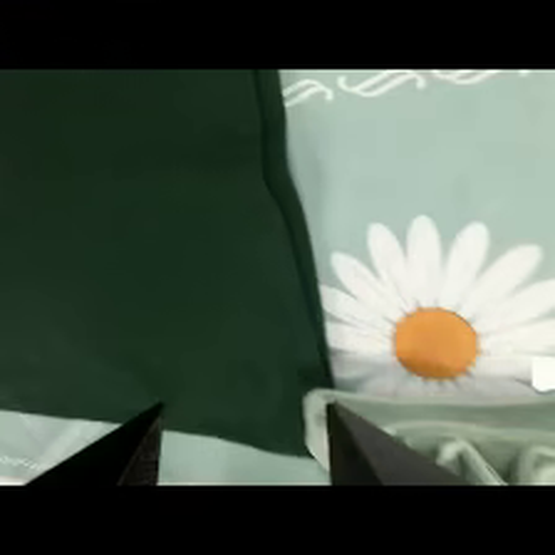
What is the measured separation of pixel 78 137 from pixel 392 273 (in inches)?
6.52

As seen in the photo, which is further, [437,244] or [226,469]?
[226,469]

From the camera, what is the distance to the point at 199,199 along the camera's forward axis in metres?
0.274

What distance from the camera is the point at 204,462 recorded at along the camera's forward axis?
361 mm

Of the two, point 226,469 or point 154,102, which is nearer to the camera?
point 154,102

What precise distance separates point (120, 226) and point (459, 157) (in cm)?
16.7

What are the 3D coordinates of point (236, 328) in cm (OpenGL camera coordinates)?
(-0.2, -1.0, -30.4)

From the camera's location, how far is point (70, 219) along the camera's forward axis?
0.305m

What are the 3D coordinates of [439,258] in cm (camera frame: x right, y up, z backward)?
(8.8, 2.2, -25.0)

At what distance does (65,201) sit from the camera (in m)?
0.301

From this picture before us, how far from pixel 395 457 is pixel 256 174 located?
152mm

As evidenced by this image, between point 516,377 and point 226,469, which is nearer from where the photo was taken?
point 516,377

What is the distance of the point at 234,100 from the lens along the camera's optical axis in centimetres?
24.4

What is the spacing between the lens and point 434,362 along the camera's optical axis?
0.901ft

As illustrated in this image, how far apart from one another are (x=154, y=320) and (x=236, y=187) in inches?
3.85

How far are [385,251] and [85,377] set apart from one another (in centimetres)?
20.7

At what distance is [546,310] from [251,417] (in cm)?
16.2

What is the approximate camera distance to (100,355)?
34.8 cm

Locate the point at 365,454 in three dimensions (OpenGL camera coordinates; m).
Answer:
(0.034, -0.039, -0.154)

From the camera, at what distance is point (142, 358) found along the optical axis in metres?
0.337

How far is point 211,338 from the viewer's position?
0.313 m
